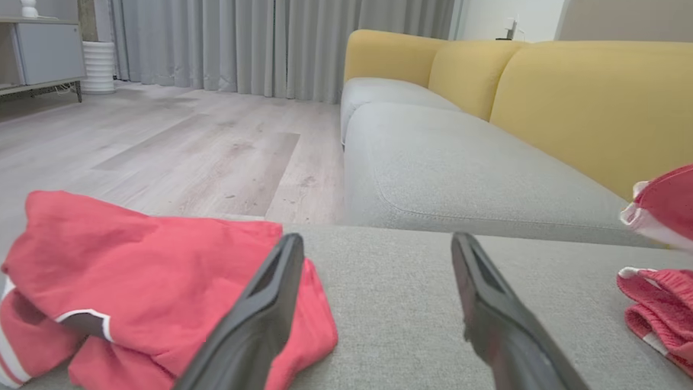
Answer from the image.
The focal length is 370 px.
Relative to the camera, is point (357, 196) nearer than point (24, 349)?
no

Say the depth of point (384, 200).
around 25.7 inches

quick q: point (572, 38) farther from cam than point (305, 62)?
no

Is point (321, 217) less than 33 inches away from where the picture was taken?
no

